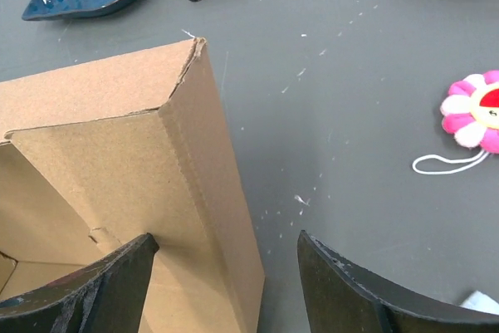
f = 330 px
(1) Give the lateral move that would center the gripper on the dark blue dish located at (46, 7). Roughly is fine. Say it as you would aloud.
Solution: Left twenty-three centimetres
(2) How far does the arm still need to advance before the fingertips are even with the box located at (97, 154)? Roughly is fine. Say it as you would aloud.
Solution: One centimetre
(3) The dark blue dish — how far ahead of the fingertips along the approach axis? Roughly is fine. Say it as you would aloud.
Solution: Thirty-seven centimetres
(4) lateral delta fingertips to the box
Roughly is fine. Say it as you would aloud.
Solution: Left five centimetres
